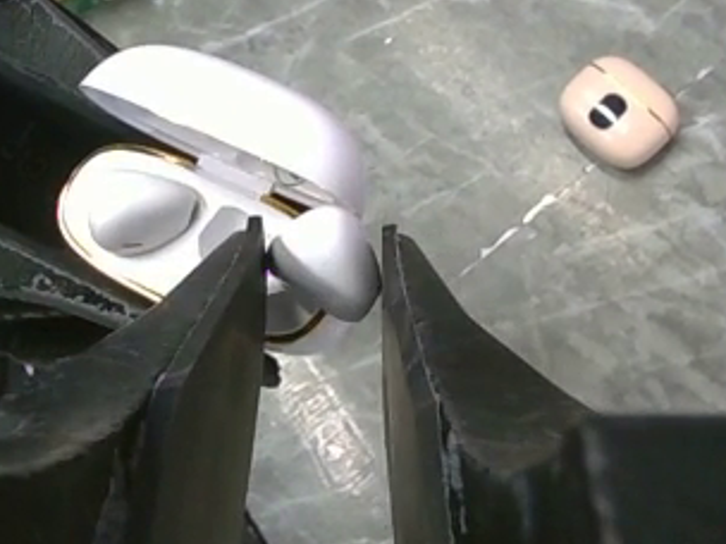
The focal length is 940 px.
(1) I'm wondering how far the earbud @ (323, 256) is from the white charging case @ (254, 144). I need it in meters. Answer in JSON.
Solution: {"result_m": 0.021}
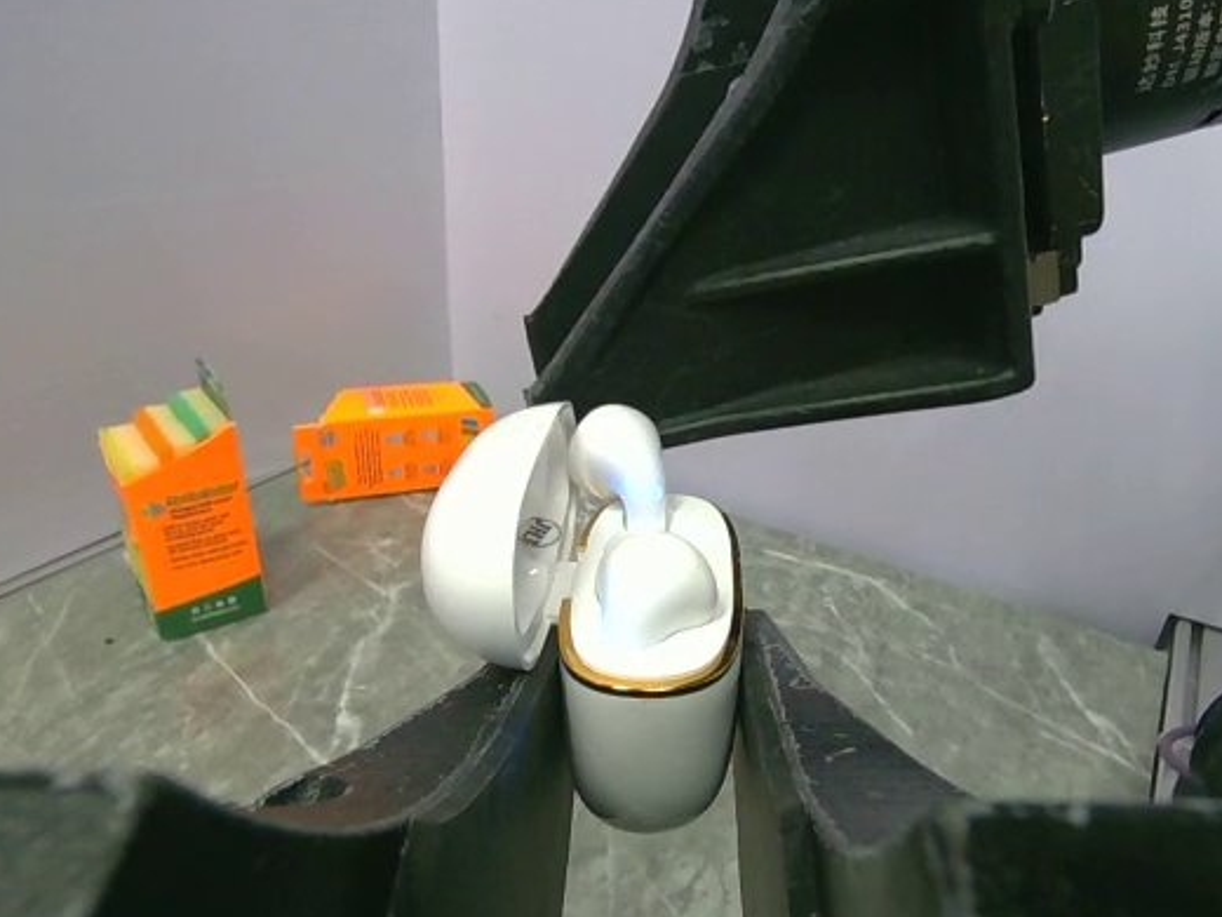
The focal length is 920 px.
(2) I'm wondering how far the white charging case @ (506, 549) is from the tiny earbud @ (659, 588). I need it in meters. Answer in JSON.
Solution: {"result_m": 0.018}
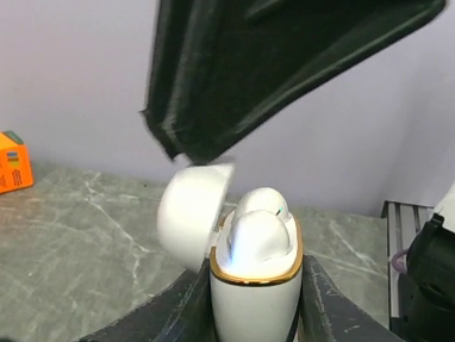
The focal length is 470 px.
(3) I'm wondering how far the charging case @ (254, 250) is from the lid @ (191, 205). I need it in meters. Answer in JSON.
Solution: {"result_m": 0.020}
